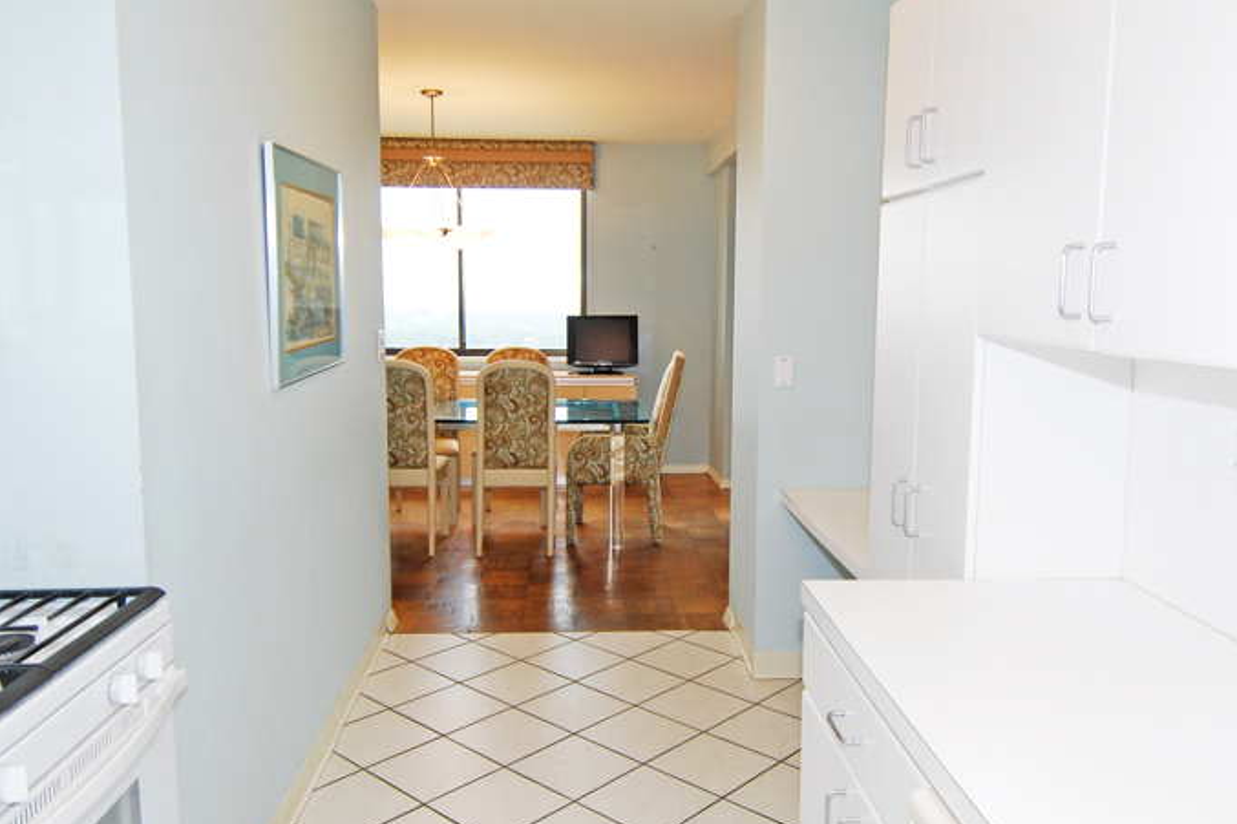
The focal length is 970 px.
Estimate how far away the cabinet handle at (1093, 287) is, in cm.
139.2
